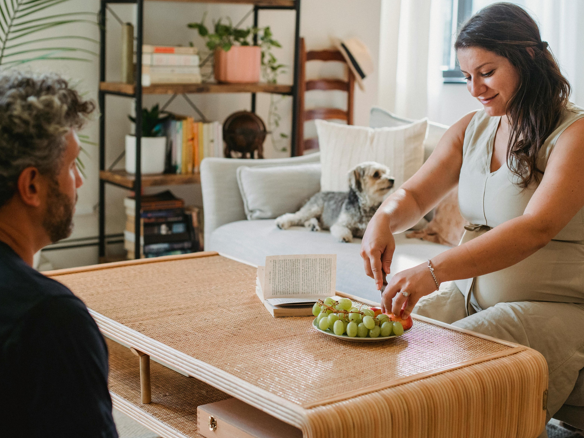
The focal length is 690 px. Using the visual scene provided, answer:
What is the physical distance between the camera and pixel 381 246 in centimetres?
166

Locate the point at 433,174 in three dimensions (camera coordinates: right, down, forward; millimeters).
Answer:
(403, -125, 1949)

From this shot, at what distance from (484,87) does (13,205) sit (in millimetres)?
1190

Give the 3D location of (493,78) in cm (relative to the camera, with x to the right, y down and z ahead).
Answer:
(49, -34, 165)

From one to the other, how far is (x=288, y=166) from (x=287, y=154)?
1189mm

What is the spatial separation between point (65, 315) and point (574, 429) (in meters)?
1.89

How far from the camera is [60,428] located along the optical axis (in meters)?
0.78

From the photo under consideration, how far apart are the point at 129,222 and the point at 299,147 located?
1.12m

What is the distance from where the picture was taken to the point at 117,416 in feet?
7.53

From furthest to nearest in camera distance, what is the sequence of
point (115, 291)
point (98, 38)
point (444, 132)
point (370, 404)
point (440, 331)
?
point (98, 38) → point (444, 132) → point (115, 291) → point (440, 331) → point (370, 404)

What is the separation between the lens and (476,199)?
5.85ft

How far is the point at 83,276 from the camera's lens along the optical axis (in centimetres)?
201

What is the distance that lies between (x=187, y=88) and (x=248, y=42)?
50 centimetres

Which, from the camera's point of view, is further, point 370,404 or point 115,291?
point 115,291

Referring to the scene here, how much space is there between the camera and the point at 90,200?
382cm

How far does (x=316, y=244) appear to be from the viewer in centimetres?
272

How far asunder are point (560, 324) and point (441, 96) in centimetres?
297

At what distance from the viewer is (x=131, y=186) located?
11.5 feet

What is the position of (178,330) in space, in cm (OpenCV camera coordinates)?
(-25, 24, 152)

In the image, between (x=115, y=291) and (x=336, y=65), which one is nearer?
(x=115, y=291)

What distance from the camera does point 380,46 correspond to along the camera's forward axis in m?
4.61

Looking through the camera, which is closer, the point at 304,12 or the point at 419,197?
the point at 419,197

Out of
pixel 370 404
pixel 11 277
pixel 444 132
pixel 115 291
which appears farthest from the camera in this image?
pixel 444 132
